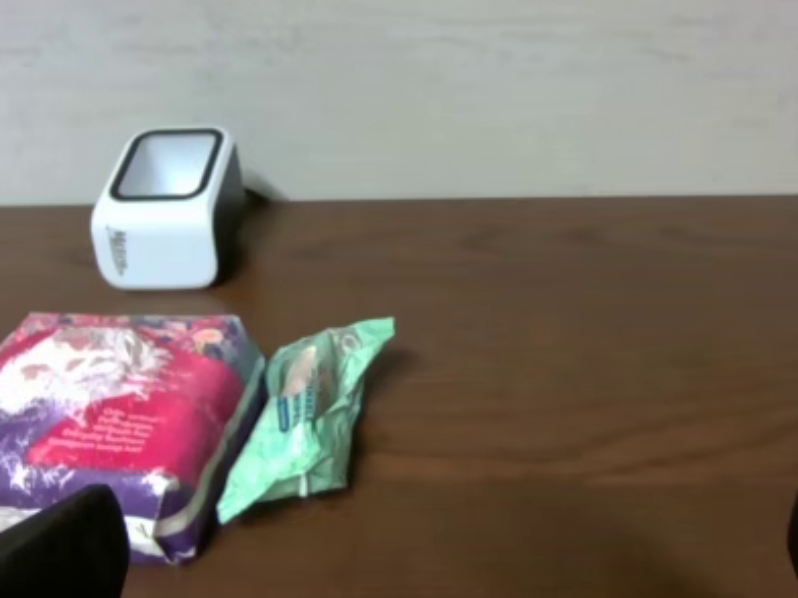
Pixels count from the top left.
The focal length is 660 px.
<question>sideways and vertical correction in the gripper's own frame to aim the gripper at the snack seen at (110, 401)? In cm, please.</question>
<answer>14.3 centimetres to the left, 8.4 centimetres down</answer>
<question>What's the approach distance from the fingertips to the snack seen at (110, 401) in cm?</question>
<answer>16.3 centimetres</answer>
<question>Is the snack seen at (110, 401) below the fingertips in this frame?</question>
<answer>no</answer>
